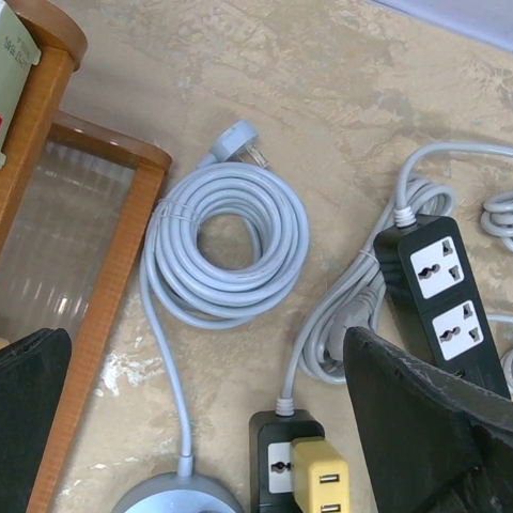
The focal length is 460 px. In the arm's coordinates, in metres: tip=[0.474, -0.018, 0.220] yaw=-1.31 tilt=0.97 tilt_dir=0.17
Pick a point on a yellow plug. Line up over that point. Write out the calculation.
Yellow plug: at (320, 476)
Going straight down, the gripper lands at: (182, 328)
Gap right in the picture ≈ 0.081 m
Gap up in the picture ≈ -0.086 m
Picture right, in the arm's axes = (cos(yaw), sin(yaw)) = (cos(-1.31), sin(-1.31)) = (0.258, -0.966)
Picture up, in the arm's axes = (-sin(yaw), cos(yaw)) = (0.966, 0.258)
Move = gap right * picture right + gap up * picture up = 0.081 * (0.258, -0.966) + (-0.086) * (0.966, 0.258) = (-0.062, -0.100) m
Goal = tip + move = (0.474, -0.018) + (-0.062, -0.100) = (0.412, -0.118) m
Length of the move = sqrt((-0.062)^2 + (-0.100)^2) = 0.118 m
Lined up before the move (within 0.02 m)? 0.118 >= 0.02, so no
